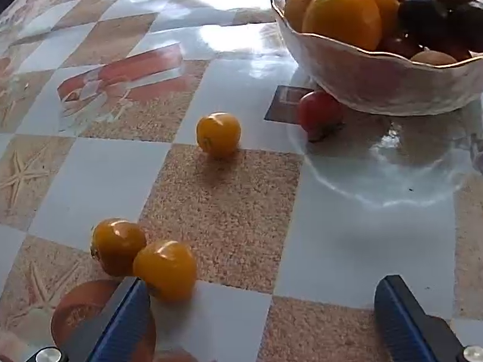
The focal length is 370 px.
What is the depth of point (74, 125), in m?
0.199
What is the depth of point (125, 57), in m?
0.228
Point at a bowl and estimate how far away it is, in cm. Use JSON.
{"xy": [374, 83], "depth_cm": 13.3}
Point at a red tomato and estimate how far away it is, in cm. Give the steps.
Pixel: (317, 109)
Edges: (306, 94), (332, 132)
Size in the image = √((332 − 306)² + (132 − 94)²) = 46 px
True size ≈ 2.0 cm
Distance = focal length × true size ÷ size in the image = 370 × 2.0 ÷ 46 = 16.1 cm
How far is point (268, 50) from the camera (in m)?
0.203
